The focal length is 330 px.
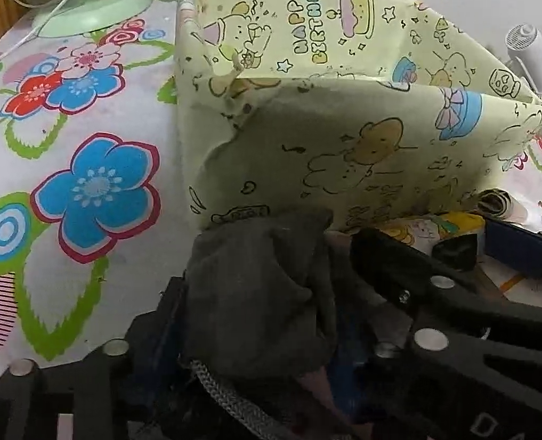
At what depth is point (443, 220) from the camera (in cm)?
13.6

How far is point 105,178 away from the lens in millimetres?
182

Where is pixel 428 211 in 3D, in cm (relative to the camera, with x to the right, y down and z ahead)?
(9.2, -0.4, 17.7)

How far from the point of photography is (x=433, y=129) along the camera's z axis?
0.362 ft

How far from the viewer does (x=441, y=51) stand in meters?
0.20

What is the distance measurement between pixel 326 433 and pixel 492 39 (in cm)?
92.2

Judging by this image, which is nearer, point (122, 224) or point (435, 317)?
point (435, 317)

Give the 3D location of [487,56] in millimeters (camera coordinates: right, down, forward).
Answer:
(148, -106, 164)

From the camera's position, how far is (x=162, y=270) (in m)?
0.16

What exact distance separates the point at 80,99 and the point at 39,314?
0.18 meters

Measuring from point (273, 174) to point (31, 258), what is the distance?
14.1 cm

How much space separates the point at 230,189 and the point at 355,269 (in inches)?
2.05

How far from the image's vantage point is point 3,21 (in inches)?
12.67

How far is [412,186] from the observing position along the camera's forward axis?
0.483 ft

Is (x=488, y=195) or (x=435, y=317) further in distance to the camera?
(x=488, y=195)

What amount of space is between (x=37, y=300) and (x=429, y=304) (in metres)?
0.17

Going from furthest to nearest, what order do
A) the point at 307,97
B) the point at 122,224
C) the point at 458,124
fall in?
the point at 122,224, the point at 458,124, the point at 307,97

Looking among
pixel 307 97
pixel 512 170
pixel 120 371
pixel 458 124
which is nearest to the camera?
pixel 120 371

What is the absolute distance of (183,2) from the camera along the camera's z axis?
12.2cm

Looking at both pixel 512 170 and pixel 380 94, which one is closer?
pixel 380 94

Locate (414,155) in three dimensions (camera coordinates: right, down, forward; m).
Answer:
(0.058, -0.025, 0.121)

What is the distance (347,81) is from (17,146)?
0.763 ft

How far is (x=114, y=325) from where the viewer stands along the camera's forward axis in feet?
0.45
